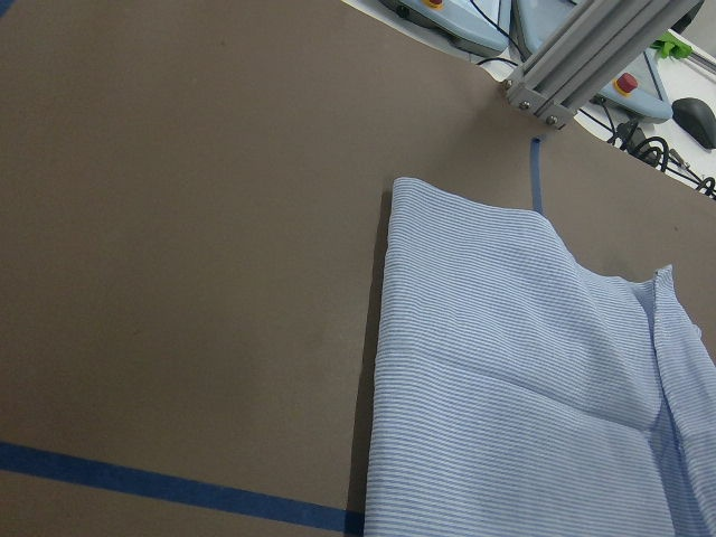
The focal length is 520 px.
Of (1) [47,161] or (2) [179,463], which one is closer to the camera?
(2) [179,463]

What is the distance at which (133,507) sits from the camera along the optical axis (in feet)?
0.707

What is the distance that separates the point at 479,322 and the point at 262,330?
14.4cm

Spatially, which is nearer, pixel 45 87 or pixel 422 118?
pixel 45 87

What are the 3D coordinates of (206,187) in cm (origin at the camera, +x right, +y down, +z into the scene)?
(-8.9, -4.9, 30.3)

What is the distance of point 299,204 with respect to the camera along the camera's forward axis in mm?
328

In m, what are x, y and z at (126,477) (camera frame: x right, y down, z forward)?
(-0.098, 0.087, 0.220)

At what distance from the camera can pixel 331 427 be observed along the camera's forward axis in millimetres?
270

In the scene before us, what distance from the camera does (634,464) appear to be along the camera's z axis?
1.125 feet

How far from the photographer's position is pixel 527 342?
1.132 feet

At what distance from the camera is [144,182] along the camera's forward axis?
28.7 centimetres

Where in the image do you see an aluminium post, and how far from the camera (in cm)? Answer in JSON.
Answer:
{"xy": [581, 57], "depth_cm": 43.5}

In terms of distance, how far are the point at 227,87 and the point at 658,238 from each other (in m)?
0.415

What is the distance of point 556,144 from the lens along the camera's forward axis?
0.493 meters

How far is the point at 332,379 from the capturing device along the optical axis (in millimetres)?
283

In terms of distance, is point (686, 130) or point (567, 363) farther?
point (686, 130)

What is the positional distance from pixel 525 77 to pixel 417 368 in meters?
0.308

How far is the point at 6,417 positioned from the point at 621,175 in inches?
21.19
